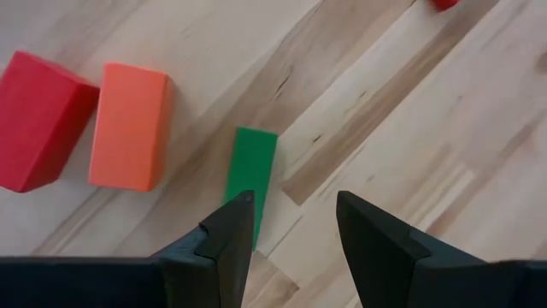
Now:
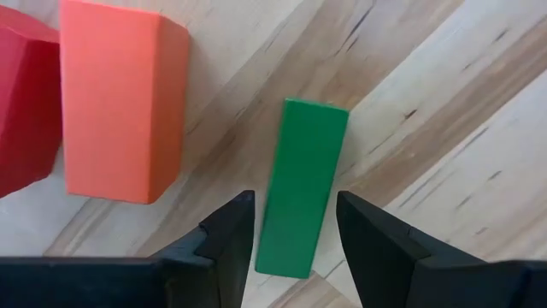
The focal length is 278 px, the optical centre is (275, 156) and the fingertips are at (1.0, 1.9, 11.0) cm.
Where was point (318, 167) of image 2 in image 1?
[259, 171]
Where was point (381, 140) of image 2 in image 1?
[299, 156]
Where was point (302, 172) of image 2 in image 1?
[249, 175]
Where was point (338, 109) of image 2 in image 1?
[272, 134]
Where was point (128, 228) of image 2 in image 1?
[119, 219]
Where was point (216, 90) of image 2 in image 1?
[191, 121]
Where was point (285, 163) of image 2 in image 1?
[237, 169]
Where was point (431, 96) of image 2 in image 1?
[327, 128]
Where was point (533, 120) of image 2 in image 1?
[387, 144]
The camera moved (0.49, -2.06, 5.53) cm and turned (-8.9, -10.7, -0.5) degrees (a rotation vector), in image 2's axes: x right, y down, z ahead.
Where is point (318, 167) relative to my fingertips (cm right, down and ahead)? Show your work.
In image 1: (259, 171)
Lens distortion: small
Corrected for the turn = (259, 171) rotated by (8.9, 10.7, 0.5) degrees = (311, 128)
Shift in y = 128 - 167 = -39 px
Pixels from centre = 128 - 156 = -28 px
Depth = (focal length · move down - pixels from centre · move ahead) / shift = (278 · (-2.06) - (-28) · 5.53) / (-39) = (-572.68 - (-154.84)) / (-39) = -417.84 / (-39) = 10.7 cm
Right of the camera = (x - centre x) · depth / focal length = (318 - 275) · 10.7 / 278 = 1.7 cm
Down from the camera = (y - centre y) · depth / focal length = (167 - 156) · 10.7 / 278 = 0.4 cm
Offset = (right, down, depth) - fingertips = (1.7, 0.4, 10.7) - (1.0, 1.9, 11.0) = (0.7, -1.5, -0.3) cm
Is that point where the fingertips would close? maybe
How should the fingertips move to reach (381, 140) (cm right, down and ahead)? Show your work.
In image 1: (299, 156)
Lens distortion: small
Corrected for the turn = (299, 156) rotated by (8.9, 10.7, 0.5) degrees = (354, 112)
Shift in y = 112 - 140 = -28 px
Pixels from centre = 112 - 156 = -44 px
Depth = (focal length · move down - pixels from centre · move ahead) / shift = (278 · (-2.06) - (-44) · 5.53) / (-28) = (-572.68 - (-243.32)) / (-28) = -329.36 / (-28) = 11.8 cm
Right of the camera = (x - centre x) · depth / focal length = (381 - 275) · 11.8 / 278 = 4.5 cm
Down from the camera = (y - centre y) · depth / focal length = (140 - 156) · 11.8 / 278 = -0.7 cm
Offset = (right, down, depth) - fingertips = (4.5, -0.7, 11.8) - (1.0, 1.9, 11.0) = (3.5, -2.6, 0.8) cm
Is that point where the fingertips would close? no
